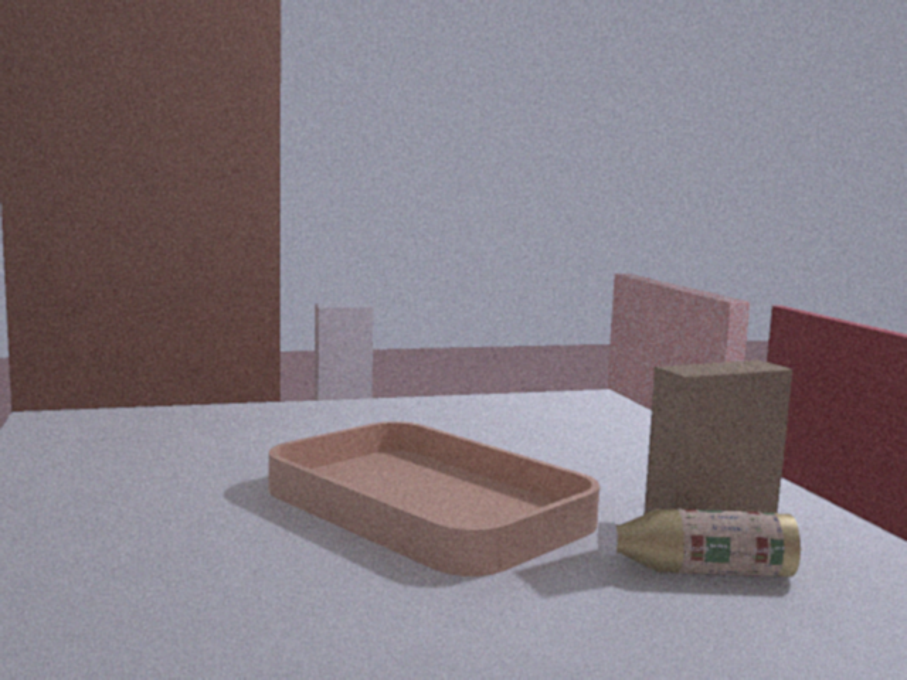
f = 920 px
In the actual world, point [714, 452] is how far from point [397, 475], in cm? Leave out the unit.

37

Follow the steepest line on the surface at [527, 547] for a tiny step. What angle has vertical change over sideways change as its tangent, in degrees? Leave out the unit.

90

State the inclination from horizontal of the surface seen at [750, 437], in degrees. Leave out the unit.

90

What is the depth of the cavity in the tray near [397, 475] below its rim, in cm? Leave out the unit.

4

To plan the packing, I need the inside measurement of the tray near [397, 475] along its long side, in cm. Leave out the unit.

32

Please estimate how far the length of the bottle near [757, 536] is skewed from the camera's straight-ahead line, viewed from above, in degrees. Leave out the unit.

90

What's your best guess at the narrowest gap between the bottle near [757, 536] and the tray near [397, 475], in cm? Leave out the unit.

4

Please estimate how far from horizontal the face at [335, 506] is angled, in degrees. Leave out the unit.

90

